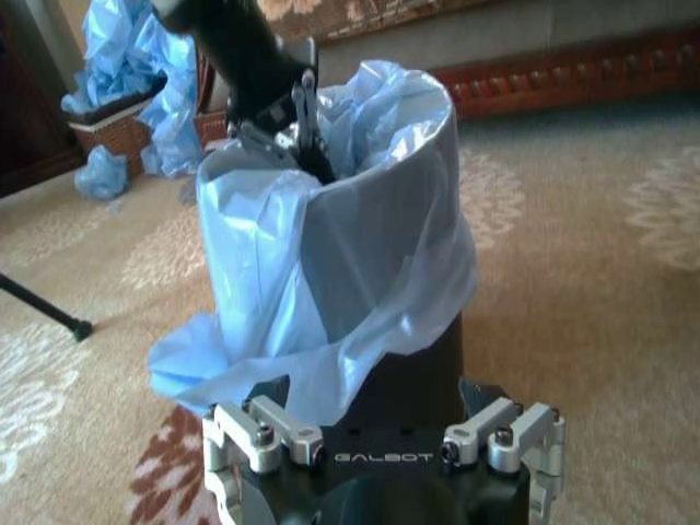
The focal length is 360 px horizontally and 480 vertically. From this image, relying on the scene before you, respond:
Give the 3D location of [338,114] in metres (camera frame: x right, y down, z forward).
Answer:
(-0.015, -0.113, 0.349)

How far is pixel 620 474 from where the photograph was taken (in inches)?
12.80

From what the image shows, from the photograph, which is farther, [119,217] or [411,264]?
[119,217]

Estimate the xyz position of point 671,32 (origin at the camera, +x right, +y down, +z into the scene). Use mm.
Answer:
(567, -315, 633)

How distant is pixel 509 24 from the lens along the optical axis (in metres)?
0.702

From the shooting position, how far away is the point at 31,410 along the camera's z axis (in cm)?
56.9

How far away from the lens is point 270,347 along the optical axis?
249 mm

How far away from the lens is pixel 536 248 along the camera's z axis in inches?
22.28

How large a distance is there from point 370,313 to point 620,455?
0.285 meters

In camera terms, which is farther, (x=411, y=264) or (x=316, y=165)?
(x=316, y=165)

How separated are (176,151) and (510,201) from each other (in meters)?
1.055

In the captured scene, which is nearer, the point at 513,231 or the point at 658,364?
the point at 658,364

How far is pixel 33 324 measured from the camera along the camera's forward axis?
762mm

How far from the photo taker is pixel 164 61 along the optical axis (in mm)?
1278

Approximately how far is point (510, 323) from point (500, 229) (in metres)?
0.190

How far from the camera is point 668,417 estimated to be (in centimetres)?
34.9

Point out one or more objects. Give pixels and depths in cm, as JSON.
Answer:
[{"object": "trash bin", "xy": [411, 368], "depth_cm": 30.3}, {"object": "light blue garbage bag", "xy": [362, 235], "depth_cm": 22.4}]

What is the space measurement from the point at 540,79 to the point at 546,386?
1.725ft
